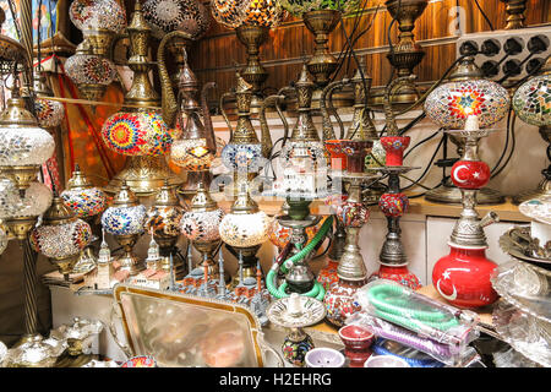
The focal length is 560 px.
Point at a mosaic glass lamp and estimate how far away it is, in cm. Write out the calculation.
Pixel: (457, 113)
Edges: (459, 202), (470, 56)
Size in the image = √((470 − 459)² + (202 − 56)²) = 146 px
True size ≈ 29.5 cm
Depth = focal length × true size ÷ size in the image = 560 × 29.5 ÷ 146 = 113.2 cm
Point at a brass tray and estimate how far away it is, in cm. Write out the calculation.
Pixel: (187, 330)
Edges: (112, 312), (279, 357)
Size in the image = √((279 − 112)² + (357 − 312)²) = 173 px
True size ≈ 34.9 cm
Depth = focal length × true size ÷ size in the image = 560 × 34.9 ÷ 173 = 113.0 cm
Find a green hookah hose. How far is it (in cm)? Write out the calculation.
Pixel: (405, 310)
Edges: (367, 294), (457, 325)
Size in the image = √((457 − 367)² + (325 − 294)²) = 95 px
True size ≈ 16.1 cm
Depth = focal length × true size ÷ size in the image = 560 × 16.1 ÷ 95 = 94.9 cm
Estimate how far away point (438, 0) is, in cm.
152.7
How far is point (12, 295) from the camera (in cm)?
147.2
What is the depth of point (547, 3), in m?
1.400
